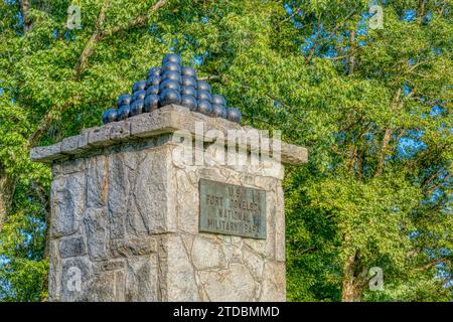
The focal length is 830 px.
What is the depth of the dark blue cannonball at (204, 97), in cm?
663.7
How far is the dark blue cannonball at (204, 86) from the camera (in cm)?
678.3
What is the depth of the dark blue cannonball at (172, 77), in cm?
654.7
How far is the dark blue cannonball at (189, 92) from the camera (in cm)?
650.8
